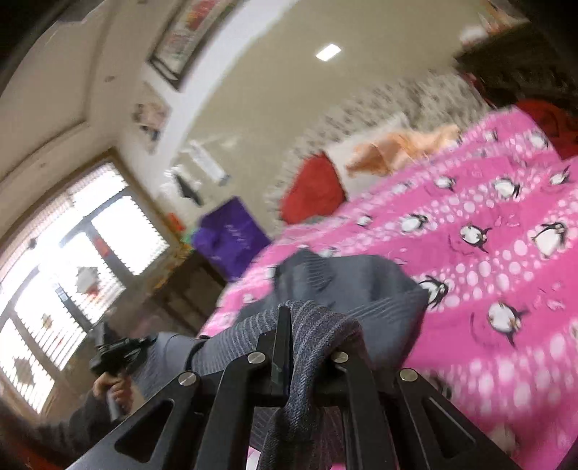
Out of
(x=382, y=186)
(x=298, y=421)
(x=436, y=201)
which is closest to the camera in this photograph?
(x=298, y=421)

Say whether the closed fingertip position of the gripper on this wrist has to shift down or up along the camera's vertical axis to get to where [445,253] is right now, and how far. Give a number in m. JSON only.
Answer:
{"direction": "up", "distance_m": 0.040}

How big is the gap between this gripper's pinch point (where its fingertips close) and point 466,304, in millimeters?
209

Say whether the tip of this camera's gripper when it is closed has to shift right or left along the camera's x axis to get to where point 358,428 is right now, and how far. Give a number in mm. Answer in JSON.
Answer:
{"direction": "right", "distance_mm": 17}

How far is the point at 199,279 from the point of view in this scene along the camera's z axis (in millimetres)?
2836

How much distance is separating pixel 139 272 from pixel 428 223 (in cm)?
295.1

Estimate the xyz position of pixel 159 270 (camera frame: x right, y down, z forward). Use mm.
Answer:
(-1591, 173, 2364)

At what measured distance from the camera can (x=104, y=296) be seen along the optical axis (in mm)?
1929

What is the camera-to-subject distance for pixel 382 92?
72.6 centimetres

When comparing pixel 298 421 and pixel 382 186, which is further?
pixel 382 186

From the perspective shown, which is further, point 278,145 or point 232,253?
point 278,145

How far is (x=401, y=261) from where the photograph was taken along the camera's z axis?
30.5cm

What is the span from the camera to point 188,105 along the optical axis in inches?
57.90

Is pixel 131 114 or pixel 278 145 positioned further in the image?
pixel 131 114

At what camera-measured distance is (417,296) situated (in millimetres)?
238

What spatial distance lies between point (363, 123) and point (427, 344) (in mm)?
954

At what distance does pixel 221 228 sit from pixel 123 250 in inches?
87.33

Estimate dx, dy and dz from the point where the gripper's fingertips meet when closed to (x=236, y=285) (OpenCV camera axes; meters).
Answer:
(-0.185, 0.064, 0.609)

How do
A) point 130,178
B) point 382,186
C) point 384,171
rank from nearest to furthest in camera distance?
point 382,186
point 384,171
point 130,178

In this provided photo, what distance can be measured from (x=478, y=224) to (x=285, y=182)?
43.94 inches

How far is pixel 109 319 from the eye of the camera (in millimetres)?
1912

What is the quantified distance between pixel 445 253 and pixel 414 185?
195 millimetres

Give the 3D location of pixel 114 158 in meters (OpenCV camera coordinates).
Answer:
(-2.571, -1.412, 2.252)

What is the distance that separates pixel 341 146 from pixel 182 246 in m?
2.02

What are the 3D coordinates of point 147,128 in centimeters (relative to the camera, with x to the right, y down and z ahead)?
(-160.7, -142.3, 181.5)

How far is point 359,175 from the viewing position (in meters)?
0.80

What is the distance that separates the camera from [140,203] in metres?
2.50
